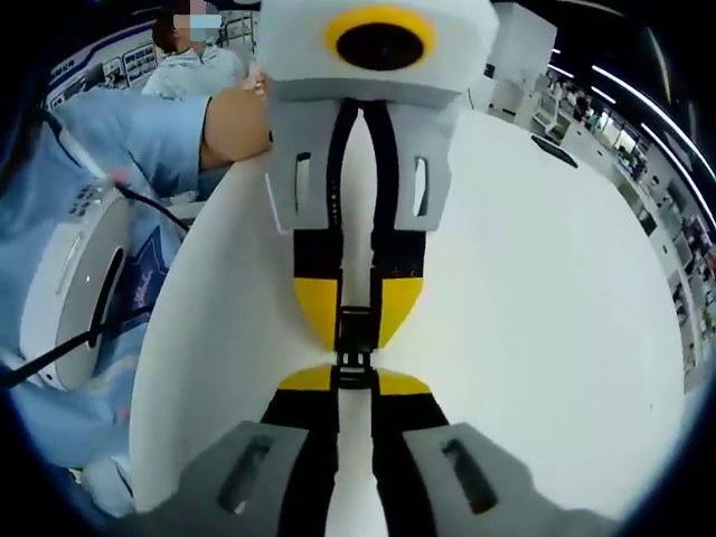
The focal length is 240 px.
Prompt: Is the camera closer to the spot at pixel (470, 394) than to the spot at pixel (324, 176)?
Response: no

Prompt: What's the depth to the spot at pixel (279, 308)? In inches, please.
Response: The distance between the lens and the spot at pixel (279, 308) is 5.8 inches.

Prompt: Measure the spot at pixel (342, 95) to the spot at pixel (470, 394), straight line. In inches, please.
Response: Between the spot at pixel (342, 95) and the spot at pixel (470, 394), the distance is 6.8 inches.

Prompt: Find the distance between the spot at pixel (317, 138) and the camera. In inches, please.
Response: In camera coordinates, the spot at pixel (317, 138) has a depth of 3.3 inches.

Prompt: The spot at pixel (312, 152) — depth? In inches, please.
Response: Looking through the camera, the spot at pixel (312, 152) is about 3.4 inches away.

